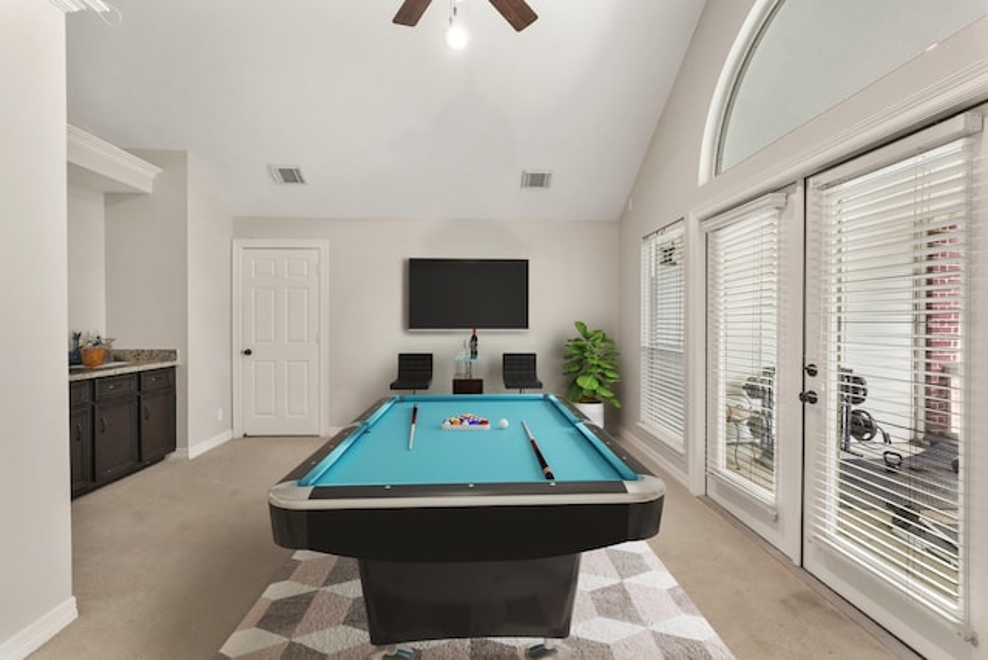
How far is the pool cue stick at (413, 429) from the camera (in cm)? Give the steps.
Opposite edges: (416, 403), (410, 450)
Actual size ≈ 21.0 cm
Size in the image = √((416 - 410)² + (450 - 403)²) = 47 px
Focal length ≈ 470 px
Distance = focal length · actual size / size in the image = 470 · 21.0 / 47 = 210.0 cm
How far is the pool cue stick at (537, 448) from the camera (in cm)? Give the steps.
Opposite edges: (524, 421), (552, 482)
Actual size ≈ 25.0 cm
Size in the image = √((552 - 524)² + (482 - 421)²) = 67 px
Distance = focal length · actual size / size in the image = 470 · 25.0 / 67 = 175.4 cm
